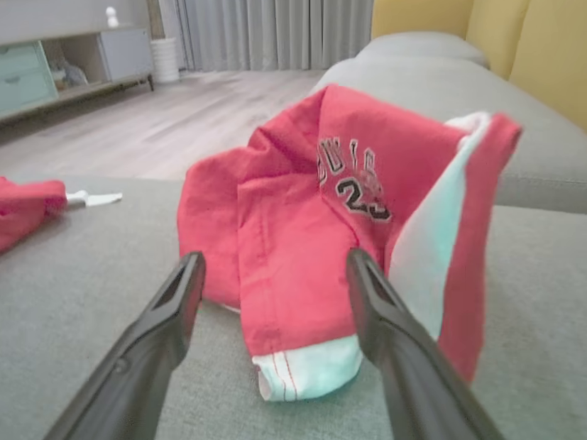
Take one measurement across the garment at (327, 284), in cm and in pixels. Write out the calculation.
True span ≈ 15.8 cm
Endpoints: (308, 397), (362, 94)
Span in pixels = sqrt((362 - 308)^2 + (397 - 94)^2) = 308 px
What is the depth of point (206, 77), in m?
3.338
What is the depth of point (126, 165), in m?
1.501
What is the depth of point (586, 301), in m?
0.202
